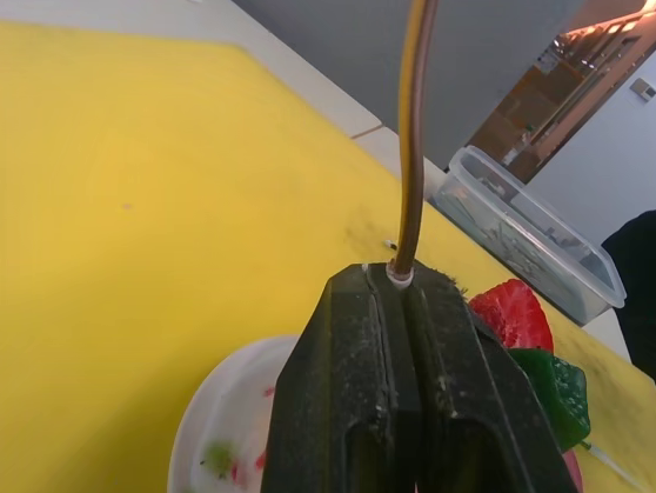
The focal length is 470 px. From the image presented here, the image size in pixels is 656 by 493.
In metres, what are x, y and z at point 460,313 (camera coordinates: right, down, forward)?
(0.020, 0.010, 0.070)

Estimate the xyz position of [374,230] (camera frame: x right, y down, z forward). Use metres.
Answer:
(0.033, -0.011, 0.320)

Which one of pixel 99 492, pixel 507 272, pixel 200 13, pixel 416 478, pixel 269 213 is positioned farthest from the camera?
pixel 200 13

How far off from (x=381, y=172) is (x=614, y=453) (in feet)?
0.888

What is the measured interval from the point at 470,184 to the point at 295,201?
8.21 inches

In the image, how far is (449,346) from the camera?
6.4 centimetres

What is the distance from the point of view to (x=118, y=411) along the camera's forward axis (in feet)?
0.450

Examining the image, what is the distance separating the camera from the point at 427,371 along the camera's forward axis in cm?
6.1

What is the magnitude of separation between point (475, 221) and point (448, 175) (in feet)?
0.169

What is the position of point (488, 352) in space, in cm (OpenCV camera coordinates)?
(2.3, 1.5, 6.4)

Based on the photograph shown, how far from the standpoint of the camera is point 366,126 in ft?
1.862

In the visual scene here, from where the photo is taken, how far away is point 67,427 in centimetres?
12.6

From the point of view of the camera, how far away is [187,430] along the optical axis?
0.446 feet

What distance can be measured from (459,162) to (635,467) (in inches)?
10.77

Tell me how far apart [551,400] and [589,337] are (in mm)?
357

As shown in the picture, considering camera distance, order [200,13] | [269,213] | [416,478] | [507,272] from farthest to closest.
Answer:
[200,13] > [507,272] > [269,213] > [416,478]

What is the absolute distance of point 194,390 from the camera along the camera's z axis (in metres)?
0.157

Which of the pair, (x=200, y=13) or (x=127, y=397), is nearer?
(x=127, y=397)

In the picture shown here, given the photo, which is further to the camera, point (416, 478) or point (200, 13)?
point (200, 13)

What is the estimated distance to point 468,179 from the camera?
16.78 inches

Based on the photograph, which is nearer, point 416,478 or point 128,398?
point 416,478

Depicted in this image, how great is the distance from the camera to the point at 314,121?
0.409 metres

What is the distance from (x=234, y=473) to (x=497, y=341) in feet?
0.315
